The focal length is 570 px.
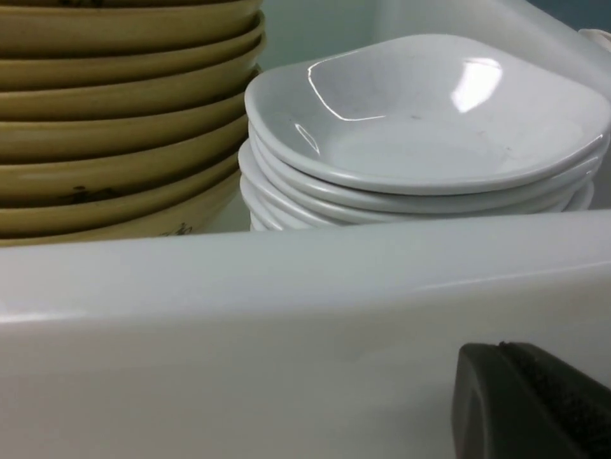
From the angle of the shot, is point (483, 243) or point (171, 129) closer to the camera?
point (483, 243)

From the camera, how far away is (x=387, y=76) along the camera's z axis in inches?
10.28

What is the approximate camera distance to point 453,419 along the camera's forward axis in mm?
121

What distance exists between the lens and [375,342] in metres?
0.13

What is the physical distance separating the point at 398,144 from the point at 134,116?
11.5 cm

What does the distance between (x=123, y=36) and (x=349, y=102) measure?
99mm

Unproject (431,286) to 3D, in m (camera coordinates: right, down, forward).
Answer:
(0.027, 0.012, 0.124)

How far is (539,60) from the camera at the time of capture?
0.27 meters

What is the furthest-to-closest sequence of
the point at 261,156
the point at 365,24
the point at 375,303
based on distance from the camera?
the point at 365,24 → the point at 261,156 → the point at 375,303

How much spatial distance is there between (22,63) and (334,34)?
380mm

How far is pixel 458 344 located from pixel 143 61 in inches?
7.04

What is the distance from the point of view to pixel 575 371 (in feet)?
0.34

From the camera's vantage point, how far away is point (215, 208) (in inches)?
11.83

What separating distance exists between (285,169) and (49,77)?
0.11m

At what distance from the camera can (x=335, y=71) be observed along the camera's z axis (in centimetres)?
25.9

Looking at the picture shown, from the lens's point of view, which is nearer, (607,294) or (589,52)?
(607,294)

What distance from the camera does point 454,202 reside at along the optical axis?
0.578 ft

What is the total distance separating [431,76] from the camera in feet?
0.85

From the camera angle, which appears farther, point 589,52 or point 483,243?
point 589,52

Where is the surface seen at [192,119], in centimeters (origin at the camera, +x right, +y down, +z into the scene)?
(-5.3, -5.1, 26.7)

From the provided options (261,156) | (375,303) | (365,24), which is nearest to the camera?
(375,303)

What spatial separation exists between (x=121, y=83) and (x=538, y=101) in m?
0.17

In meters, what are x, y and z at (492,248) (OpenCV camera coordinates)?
(0.043, 0.004, 0.133)
